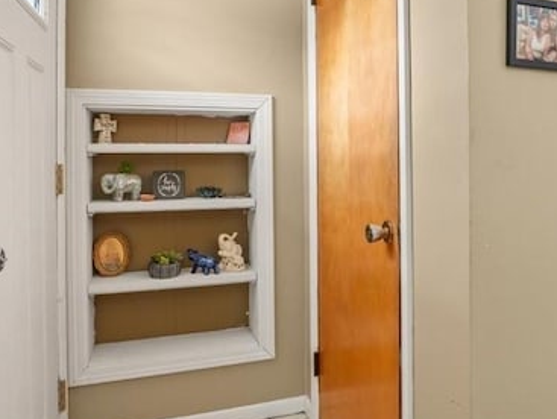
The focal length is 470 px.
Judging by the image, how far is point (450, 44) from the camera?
100 cm

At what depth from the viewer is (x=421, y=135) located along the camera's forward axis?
115cm

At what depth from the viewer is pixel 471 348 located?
39.6 inches

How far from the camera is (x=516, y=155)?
0.98 m

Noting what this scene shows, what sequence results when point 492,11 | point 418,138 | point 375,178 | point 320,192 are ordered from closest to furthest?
point 492,11, point 418,138, point 375,178, point 320,192

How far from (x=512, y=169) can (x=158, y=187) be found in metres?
1.55

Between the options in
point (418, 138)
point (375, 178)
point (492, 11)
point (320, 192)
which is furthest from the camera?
point (320, 192)

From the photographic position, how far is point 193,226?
7.30ft

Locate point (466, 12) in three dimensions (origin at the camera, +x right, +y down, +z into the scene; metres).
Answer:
(0.40, -0.42, 0.93)

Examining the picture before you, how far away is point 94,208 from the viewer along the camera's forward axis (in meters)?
1.96

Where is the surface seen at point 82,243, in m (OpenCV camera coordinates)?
(-0.75, 0.12, 1.97)

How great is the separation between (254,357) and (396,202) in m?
1.14

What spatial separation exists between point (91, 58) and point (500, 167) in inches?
64.7

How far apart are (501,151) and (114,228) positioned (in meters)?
1.69

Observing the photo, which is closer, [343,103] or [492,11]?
[492,11]

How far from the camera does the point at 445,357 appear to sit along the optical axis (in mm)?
1105

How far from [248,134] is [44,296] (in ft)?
3.28

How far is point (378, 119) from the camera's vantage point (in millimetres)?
1373

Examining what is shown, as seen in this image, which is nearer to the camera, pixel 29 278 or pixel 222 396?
pixel 29 278

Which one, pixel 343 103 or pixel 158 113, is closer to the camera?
pixel 343 103

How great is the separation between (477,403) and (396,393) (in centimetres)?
39

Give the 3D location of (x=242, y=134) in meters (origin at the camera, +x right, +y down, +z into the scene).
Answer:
(-0.16, -0.35, 2.16)

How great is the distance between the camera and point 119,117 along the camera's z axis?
209 cm
